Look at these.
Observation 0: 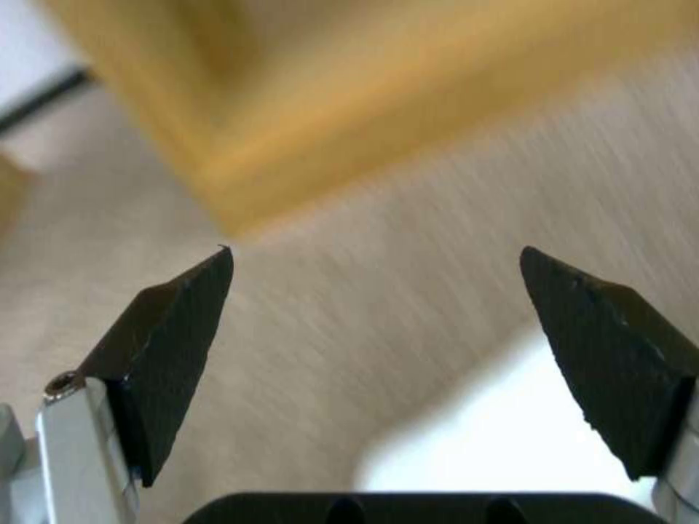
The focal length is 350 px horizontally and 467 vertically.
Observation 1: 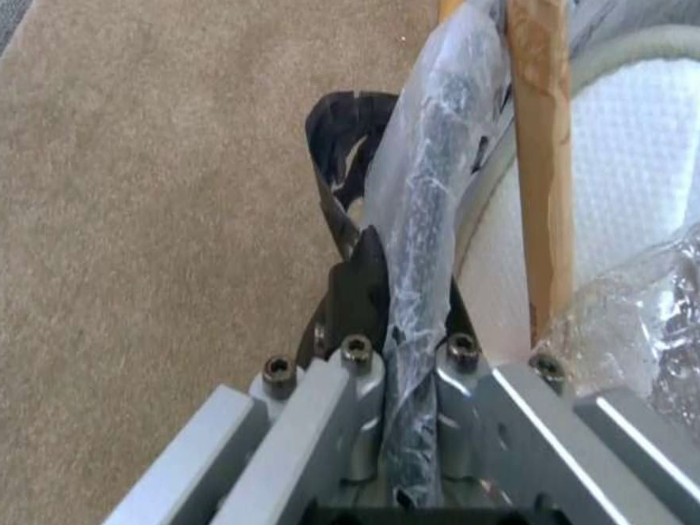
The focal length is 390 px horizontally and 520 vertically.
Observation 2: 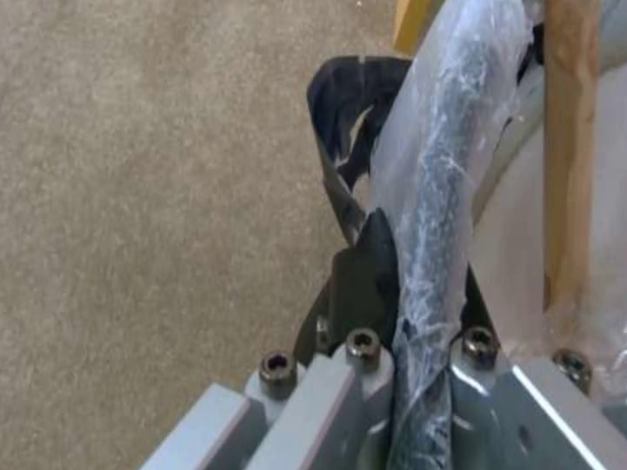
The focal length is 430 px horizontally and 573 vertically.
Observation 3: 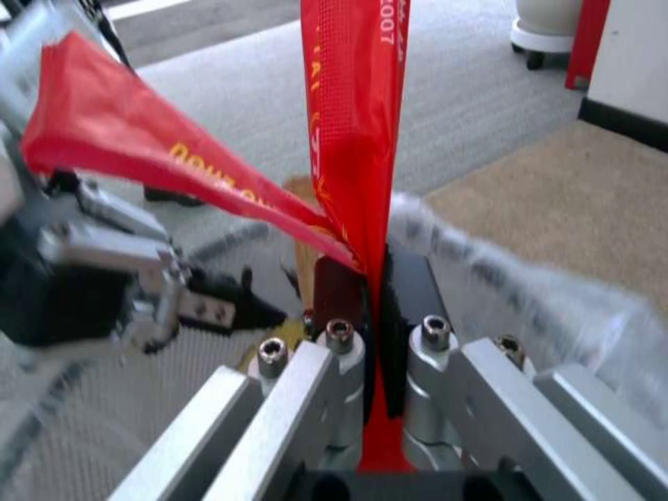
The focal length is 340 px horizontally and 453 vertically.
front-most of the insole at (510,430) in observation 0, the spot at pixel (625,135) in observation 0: insole at (510,430) in observation 0
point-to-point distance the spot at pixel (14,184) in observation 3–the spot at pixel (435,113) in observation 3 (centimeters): 124.0
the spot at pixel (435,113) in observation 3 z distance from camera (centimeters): 120.6
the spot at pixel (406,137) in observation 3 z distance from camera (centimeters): 112.0
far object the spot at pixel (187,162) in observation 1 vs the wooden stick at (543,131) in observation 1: spot at pixel (187,162) in observation 1
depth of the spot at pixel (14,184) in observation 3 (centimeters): 11.5
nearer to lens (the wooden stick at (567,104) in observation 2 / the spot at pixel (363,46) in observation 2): wooden stick at (567,104) in observation 2
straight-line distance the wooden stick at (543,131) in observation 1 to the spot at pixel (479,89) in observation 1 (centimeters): 2.6
